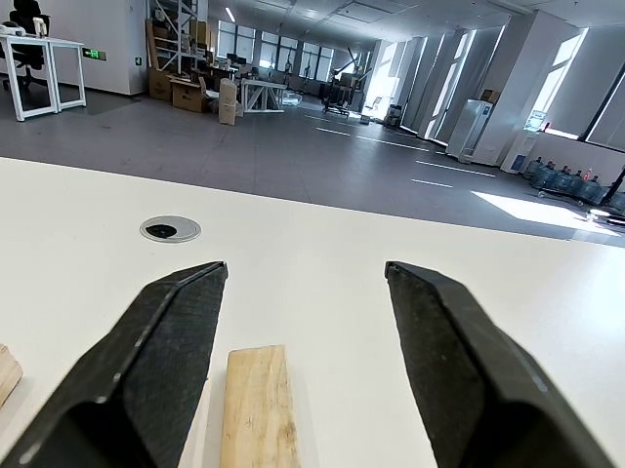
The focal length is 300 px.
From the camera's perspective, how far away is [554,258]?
0.476m

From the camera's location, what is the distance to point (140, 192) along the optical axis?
1.239 ft

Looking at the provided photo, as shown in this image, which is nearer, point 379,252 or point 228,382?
point 228,382

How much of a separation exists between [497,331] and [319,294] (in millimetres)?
219

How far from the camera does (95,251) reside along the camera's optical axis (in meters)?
0.265

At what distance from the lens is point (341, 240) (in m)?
0.380

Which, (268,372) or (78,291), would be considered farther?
(78,291)

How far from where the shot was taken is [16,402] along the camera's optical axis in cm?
14.7

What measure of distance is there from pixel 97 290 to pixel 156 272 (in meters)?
0.044

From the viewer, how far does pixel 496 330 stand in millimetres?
60

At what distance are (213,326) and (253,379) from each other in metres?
0.084

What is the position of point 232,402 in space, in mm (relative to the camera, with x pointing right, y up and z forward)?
(-39, -76, 150)

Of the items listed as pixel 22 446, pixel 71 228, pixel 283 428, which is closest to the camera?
pixel 22 446

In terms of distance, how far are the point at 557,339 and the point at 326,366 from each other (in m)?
0.246

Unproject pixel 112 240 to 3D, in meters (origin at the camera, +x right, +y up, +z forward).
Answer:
(-0.186, 0.012, 0.282)

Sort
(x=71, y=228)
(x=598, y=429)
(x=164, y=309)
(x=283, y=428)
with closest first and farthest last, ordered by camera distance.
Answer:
(x=164, y=309), (x=283, y=428), (x=598, y=429), (x=71, y=228)

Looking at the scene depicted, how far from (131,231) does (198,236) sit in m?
0.064

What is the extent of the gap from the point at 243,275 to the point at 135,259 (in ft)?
0.313

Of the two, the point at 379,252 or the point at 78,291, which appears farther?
the point at 379,252

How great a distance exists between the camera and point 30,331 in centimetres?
18.5

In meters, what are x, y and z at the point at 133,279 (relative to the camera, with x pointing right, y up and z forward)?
(-0.144, -0.022, 0.244)

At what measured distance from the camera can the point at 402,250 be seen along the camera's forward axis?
39.5cm

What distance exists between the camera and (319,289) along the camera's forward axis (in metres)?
0.284
